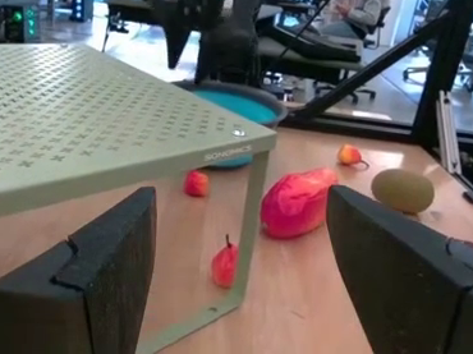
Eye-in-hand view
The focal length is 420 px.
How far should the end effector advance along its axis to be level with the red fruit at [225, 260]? 7.7 inches
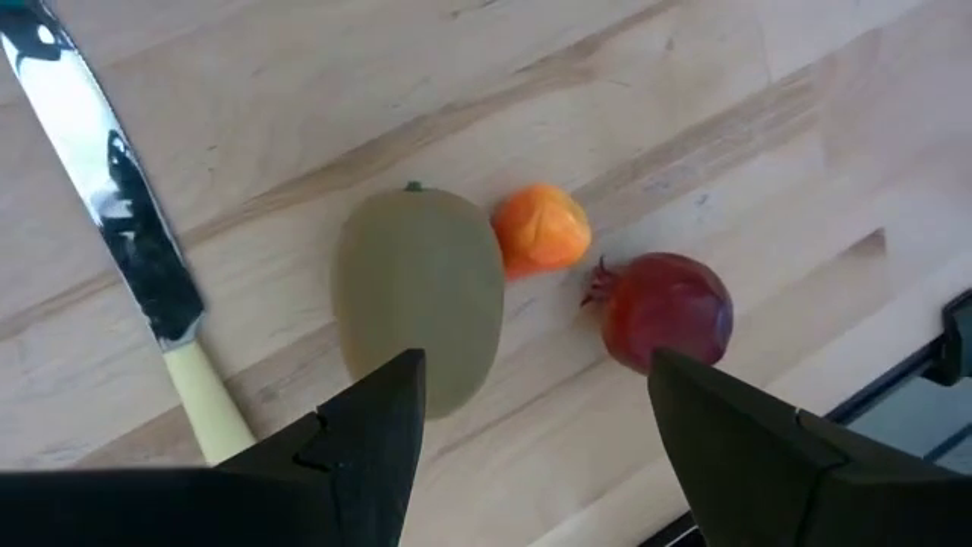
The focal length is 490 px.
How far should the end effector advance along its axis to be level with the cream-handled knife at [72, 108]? 1.5 inches
